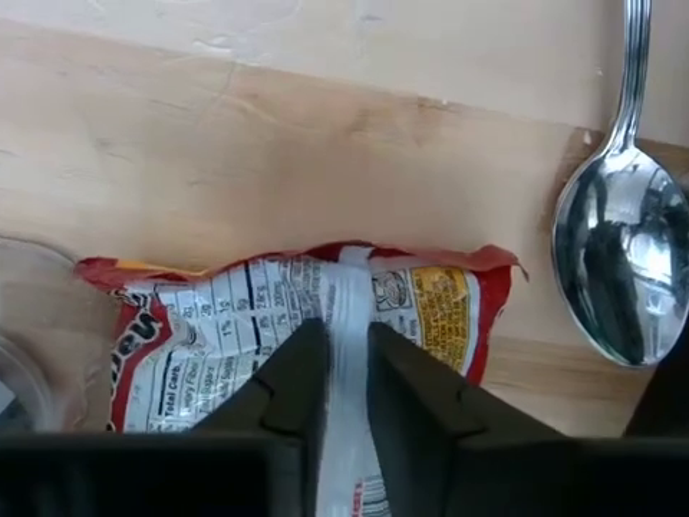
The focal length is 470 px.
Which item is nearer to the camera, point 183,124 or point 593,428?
point 183,124

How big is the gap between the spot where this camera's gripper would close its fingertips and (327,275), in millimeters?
15

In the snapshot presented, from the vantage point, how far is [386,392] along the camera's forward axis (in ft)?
0.28

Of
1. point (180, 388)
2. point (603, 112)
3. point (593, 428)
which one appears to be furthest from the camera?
point (593, 428)

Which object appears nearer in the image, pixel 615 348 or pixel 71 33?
pixel 71 33

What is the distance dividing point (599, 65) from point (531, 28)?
0.83 inches

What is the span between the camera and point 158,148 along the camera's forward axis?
122 mm

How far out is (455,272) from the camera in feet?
0.39

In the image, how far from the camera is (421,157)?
0.428 ft

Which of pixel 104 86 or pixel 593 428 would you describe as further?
pixel 593 428

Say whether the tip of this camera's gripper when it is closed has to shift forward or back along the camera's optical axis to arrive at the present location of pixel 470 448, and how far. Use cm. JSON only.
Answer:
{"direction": "back", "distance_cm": 5.4}

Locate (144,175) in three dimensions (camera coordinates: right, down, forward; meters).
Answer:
(-0.056, -0.023, 0.125)

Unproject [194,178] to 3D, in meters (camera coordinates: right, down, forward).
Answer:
(-0.042, -0.022, 0.126)

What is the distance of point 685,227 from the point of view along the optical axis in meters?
0.13

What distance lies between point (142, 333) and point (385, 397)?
6.3 cm

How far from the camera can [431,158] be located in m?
0.13

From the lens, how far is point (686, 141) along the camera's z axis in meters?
0.14

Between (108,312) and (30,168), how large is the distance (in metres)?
0.05

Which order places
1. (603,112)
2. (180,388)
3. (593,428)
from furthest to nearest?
(593,428)
(603,112)
(180,388)

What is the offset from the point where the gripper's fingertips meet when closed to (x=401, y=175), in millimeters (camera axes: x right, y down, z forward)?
(15, -42, 22)

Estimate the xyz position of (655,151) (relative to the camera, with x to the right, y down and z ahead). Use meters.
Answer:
(0.085, -0.029, 0.135)

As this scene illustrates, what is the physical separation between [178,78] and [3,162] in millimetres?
55

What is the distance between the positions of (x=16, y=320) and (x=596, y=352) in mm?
186

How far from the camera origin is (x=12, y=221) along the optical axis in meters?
0.12

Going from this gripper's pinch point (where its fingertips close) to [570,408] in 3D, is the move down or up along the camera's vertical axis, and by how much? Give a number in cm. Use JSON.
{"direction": "down", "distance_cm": 3.4}

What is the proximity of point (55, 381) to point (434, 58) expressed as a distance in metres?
0.15

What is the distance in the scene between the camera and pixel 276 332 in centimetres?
11.0
